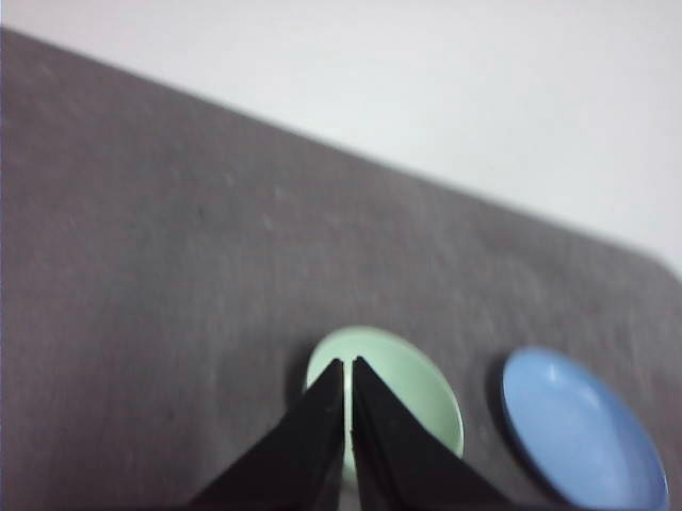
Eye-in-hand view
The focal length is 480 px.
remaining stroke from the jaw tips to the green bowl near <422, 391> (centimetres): 24.8
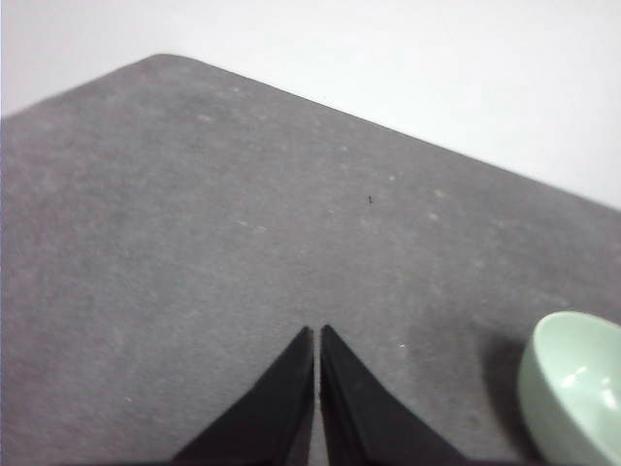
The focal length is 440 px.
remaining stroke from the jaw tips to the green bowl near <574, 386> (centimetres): 14.7
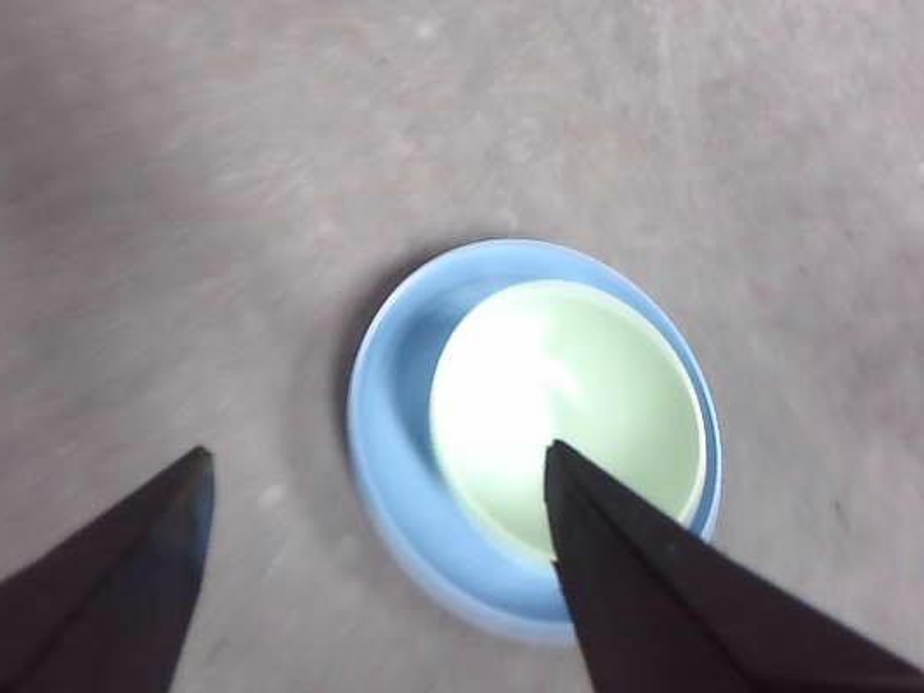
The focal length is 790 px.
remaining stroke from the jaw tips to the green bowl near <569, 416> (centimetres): 27.4
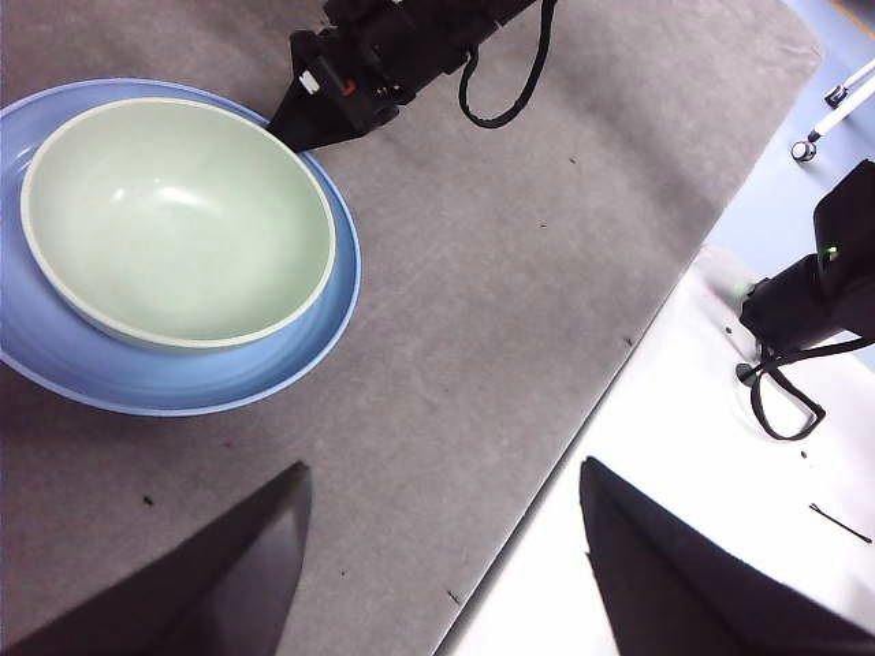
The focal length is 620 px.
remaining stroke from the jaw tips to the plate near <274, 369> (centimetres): 17.5
